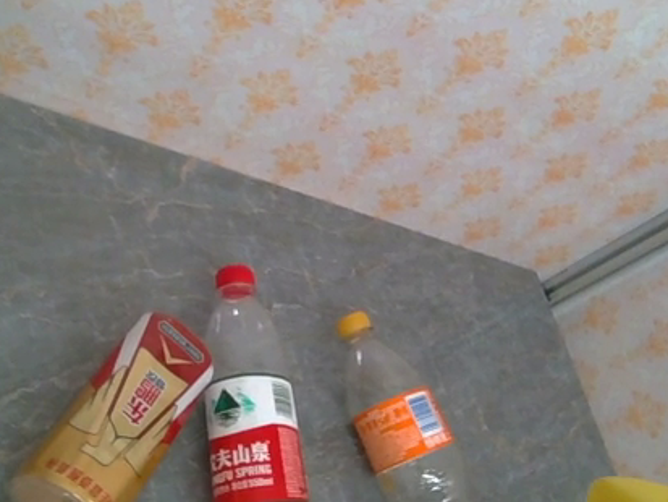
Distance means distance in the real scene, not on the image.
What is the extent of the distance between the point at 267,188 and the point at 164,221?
146 millimetres

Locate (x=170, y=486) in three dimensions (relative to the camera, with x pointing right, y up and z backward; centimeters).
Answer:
(-11.2, -16.2, -42.3)

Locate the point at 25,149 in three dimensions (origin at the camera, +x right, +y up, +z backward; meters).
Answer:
(-0.251, 0.083, -0.493)

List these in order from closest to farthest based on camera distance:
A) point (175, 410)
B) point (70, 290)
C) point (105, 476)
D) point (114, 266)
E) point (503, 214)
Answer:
point (105, 476)
point (175, 410)
point (70, 290)
point (114, 266)
point (503, 214)

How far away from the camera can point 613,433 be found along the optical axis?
0.860 metres

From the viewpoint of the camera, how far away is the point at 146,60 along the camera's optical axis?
526 millimetres

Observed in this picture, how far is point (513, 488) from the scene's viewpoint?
2.138ft

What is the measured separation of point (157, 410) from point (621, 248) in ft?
2.332

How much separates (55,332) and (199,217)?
0.188 m

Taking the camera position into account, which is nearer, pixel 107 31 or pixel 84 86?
pixel 107 31

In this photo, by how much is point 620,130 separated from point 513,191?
0.125m

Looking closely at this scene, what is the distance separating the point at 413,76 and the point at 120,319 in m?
0.341

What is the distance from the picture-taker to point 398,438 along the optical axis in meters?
0.521

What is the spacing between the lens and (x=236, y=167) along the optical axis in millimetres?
649

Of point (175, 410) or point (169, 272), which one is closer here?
point (175, 410)

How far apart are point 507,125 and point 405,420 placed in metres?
0.328

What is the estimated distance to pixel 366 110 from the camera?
622mm

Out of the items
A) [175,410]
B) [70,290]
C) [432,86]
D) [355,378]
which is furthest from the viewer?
[432,86]

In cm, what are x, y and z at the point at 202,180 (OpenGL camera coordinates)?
(-12.7, 6.8, -60.8)

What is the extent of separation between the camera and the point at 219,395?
440mm

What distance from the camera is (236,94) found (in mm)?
575

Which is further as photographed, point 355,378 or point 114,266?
point 355,378

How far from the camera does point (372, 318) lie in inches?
25.80
